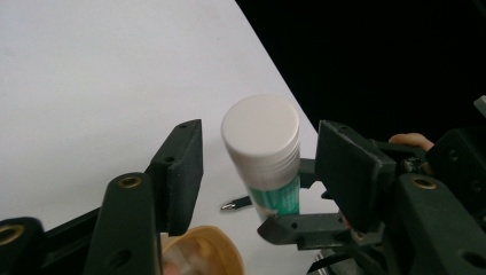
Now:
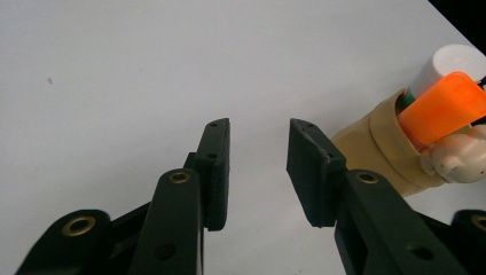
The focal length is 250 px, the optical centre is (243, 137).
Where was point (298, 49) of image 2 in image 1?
[107, 132]
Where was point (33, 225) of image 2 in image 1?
out of view
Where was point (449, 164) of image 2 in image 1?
out of view
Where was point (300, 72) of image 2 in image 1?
[101, 166]
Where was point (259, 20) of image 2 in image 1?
[55, 90]
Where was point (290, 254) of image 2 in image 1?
out of view
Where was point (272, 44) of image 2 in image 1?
[66, 127]
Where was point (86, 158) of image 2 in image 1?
out of view
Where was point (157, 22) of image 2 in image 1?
out of view
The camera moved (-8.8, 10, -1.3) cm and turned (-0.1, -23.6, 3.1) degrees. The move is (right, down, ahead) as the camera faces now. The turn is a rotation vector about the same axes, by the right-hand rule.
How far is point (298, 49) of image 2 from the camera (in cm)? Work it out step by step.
In image 1: (107, 132)
Lens distortion: small
Without the rotation = (107, 132) rotated by (0.1, 23.6, -3.1) degrees = (221, 136)
Disparity in y = 136 - 49 = 87 px
Pixels from centre = 136 - 137 = -1 px
Depth = (focal length * move down - pixels from centre * move ahead) / disparity = (250 * 10 - (-1) * (-1.3)) / 87 = (2500 - 1.3) / 87 = 2498.7 / 87 = 28.7 cm
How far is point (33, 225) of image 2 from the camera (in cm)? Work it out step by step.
In image 1: out of view, so can't triangulate
Depth by eye ~ 14.1 cm
